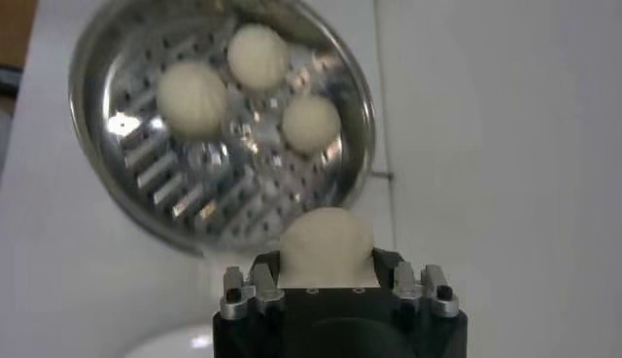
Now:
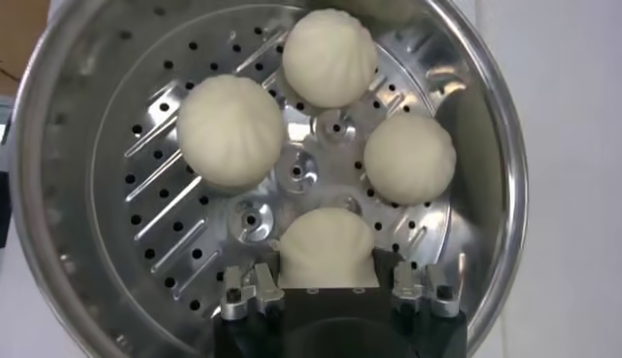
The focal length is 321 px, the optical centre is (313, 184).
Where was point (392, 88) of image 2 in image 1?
[302, 80]
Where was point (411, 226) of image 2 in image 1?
[315, 170]
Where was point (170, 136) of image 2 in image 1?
[150, 100]
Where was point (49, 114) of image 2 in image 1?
[84, 72]
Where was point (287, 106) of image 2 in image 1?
[230, 87]
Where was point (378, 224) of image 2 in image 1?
[292, 167]
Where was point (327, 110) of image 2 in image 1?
[257, 91]
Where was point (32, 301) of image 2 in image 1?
[19, 237]
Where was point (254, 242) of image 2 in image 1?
[207, 172]
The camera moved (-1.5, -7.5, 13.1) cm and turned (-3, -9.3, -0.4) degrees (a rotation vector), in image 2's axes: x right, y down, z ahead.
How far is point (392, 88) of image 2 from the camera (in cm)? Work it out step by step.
Same point in image 1: (302, 80)
Lens distortion: small
Corrected for the turn = (302, 80) rotated by (3, 9.3, 0.4) degrees = (355, 60)
Disparity in x = 355 - 392 = -37 px
Pixels from centre = 355 - 313 = 42 px
Depth = (focal length × move right - pixels from centre × move ahead) / disparity = (321 × (-1.5) - 42 × 13.1) / (-37) = (-481.5 - 550.2) / (-37) = -1031.7 / (-37) = 27.9 cm
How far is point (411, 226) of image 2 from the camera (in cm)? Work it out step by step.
Same point in image 1: (315, 170)
Lens distortion: small
Corrected for the turn = (315, 170) rotated by (3, 9.3, 0.4) degrees = (368, 153)
Disparity in y = 153 - 226 = -73 px
Pixels from centre = 153 - 184 = -31 px
Depth = (focal length × move down - pixels from centre × move ahead) / disparity = (321 × (-7.5) - (-31) × 13.1) / (-73) = (-2407.5 - (-406.1)) / (-73) = -2001.4 / (-73) = 27.4 cm
